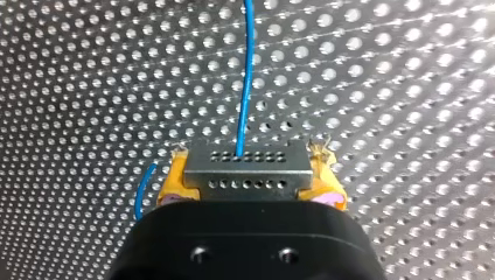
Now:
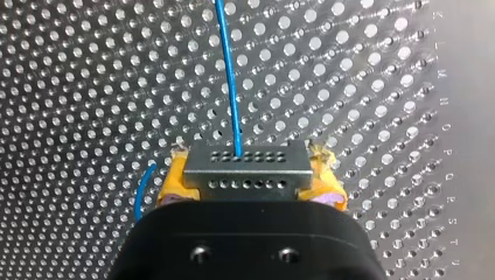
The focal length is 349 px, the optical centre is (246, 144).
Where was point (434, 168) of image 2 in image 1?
out of view
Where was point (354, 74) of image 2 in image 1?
moved
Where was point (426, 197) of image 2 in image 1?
out of view
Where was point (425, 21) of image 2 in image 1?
out of view
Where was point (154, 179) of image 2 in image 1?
hidden
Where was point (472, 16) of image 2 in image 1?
out of view
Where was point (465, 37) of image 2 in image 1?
out of view
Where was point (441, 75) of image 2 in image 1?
out of view
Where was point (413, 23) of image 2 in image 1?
out of view
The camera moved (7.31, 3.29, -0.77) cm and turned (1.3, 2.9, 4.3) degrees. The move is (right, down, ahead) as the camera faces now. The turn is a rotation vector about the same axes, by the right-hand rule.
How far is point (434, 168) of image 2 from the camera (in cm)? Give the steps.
Same point in image 1: out of view, so can't triangulate
Estimated depth ≈ 27.4 cm
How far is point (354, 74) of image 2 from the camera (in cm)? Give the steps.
Same point in image 1: it moved, so can't triangulate
Estimated depth ≈ 26.6 cm
